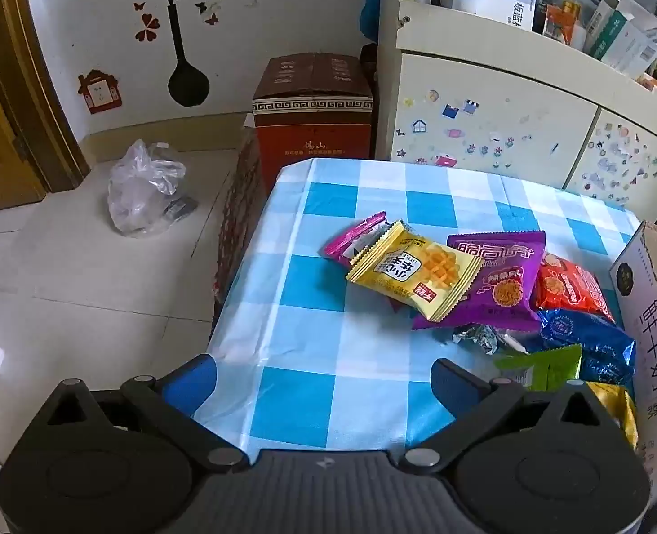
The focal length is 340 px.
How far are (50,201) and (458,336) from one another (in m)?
1.258

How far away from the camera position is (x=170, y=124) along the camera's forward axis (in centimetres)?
85.9

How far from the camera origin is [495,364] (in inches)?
8.74

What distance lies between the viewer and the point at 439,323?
0.213m

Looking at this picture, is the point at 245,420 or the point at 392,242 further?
the point at 392,242

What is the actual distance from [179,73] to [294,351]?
0.858 meters

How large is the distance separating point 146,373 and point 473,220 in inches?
22.03

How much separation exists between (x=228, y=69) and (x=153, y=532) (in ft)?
3.035

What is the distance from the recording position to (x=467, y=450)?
59 mm

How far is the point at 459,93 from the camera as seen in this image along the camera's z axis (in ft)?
1.029

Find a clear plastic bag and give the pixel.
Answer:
[146, 189]

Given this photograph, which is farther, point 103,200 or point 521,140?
point 103,200

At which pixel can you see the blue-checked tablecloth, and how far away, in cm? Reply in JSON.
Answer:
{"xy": [308, 243], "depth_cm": 31.5}

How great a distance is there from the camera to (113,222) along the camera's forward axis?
0.684 m

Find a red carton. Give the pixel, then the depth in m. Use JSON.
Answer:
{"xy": [312, 122], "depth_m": 0.539}

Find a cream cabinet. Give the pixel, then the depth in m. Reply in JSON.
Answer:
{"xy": [492, 122], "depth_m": 0.332}

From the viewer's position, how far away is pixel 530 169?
1.214ft

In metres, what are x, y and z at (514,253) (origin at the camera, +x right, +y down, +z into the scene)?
(0.142, -0.011, 0.226)

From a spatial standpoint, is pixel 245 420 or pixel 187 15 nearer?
pixel 245 420

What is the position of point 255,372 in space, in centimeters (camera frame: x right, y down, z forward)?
(-5.4, 7.8, 23.5)

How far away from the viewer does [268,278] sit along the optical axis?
29.0 cm

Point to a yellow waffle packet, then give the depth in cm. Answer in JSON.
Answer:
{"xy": [413, 270], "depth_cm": 23.8}
